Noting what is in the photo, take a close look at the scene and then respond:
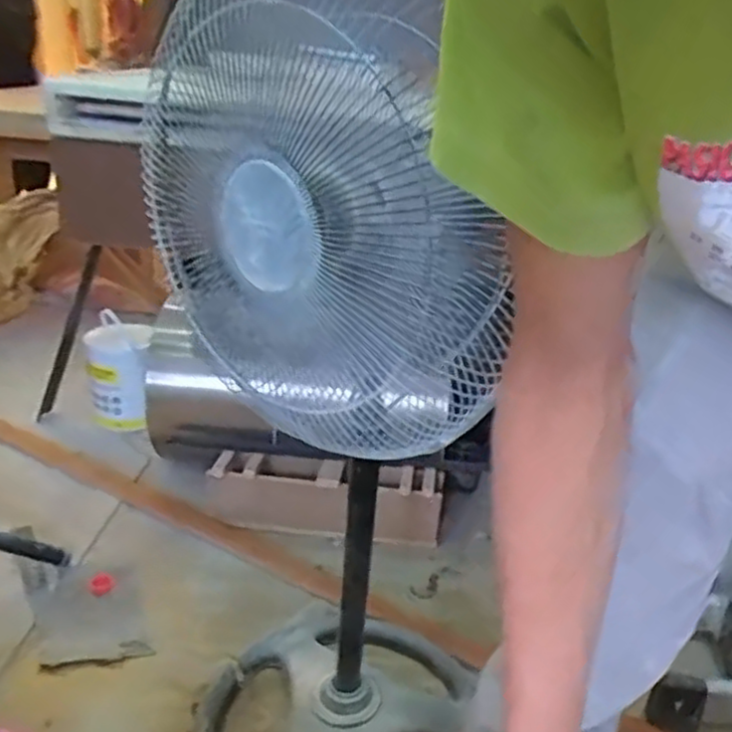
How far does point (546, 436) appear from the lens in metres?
0.37

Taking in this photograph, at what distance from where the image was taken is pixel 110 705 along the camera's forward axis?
104.6 centimetres

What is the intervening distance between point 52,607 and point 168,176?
85.3 cm

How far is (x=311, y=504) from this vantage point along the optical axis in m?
1.37

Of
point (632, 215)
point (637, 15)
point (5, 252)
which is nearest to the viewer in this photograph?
point (637, 15)

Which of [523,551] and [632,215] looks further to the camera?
[523,551]

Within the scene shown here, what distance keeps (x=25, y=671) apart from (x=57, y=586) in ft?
0.62

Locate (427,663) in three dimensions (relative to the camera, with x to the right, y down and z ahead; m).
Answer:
(0.099, 0.478, 1.133)

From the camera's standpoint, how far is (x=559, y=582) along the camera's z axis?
0.38 meters

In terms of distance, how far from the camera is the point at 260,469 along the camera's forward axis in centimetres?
139.6

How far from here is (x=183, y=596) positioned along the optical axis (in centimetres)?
124.6

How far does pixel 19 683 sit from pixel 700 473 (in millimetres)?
1009

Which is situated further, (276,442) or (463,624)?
(276,442)

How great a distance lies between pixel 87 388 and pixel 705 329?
1560mm

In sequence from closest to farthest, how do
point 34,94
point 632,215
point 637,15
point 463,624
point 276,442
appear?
point 637,15 → point 632,215 → point 463,624 → point 276,442 → point 34,94

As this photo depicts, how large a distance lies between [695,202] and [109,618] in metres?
1.17

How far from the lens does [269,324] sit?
592 mm

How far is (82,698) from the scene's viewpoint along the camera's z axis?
1050 mm

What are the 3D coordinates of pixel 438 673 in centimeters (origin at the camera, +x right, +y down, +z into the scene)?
(11.6, 49.0, 112.1)

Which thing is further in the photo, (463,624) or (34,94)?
(34,94)

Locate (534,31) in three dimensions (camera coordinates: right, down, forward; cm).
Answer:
(5.6, -11.0, 23.8)

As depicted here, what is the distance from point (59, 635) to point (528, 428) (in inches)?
40.78

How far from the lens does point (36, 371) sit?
189.2cm
